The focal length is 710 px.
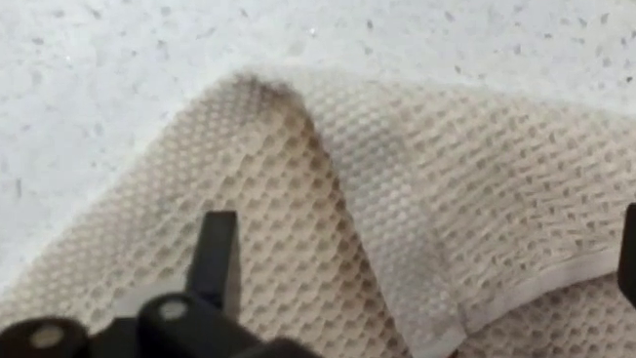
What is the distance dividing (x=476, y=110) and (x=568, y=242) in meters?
0.044

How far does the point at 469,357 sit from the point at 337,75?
0.085m

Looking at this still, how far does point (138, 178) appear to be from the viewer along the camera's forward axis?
0.591 ft

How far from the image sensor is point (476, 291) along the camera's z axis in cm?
18.6

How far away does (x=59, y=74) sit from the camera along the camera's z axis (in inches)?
7.11

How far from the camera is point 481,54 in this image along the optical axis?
0.651 feet

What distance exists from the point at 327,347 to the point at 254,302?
0.076 feet

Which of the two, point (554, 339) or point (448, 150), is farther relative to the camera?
point (554, 339)

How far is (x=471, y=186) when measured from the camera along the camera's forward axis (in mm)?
180

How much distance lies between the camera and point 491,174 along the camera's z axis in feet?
0.593

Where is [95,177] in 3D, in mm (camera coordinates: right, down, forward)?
(-58, -1, 185)

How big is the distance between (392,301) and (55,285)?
0.281ft

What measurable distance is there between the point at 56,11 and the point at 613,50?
0.154 m

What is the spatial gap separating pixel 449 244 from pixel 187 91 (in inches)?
3.08

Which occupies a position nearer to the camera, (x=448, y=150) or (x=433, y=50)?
(x=448, y=150)

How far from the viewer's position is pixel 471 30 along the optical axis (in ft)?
0.647

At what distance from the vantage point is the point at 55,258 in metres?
0.181

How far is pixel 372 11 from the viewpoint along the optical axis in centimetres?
19.2

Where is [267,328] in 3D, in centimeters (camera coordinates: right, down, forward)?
(-1.3, 3.9, 18.9)

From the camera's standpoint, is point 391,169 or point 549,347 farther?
point 549,347

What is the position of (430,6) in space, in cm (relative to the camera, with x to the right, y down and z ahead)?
(3.1, -4.7, 19.5)
